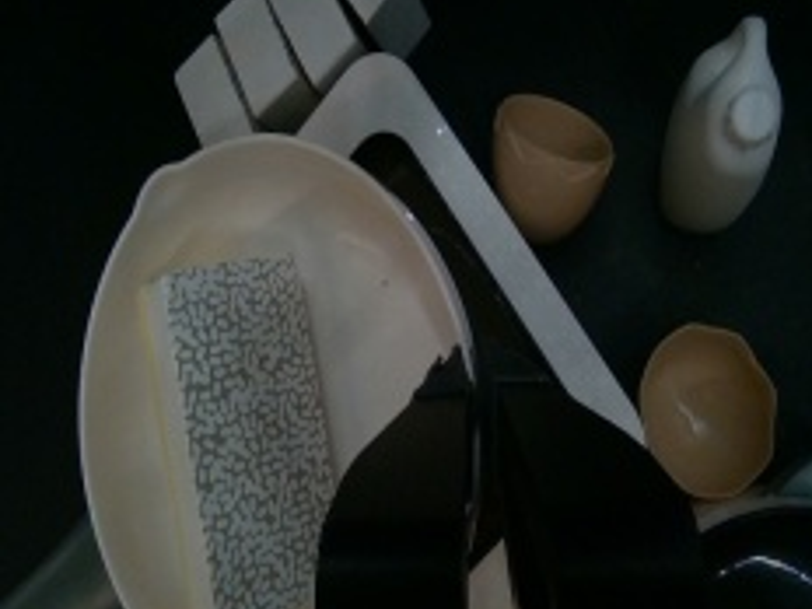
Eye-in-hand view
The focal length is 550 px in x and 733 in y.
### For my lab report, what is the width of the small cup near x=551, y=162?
4.1 centimetres

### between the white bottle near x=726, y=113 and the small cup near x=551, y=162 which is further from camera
The small cup

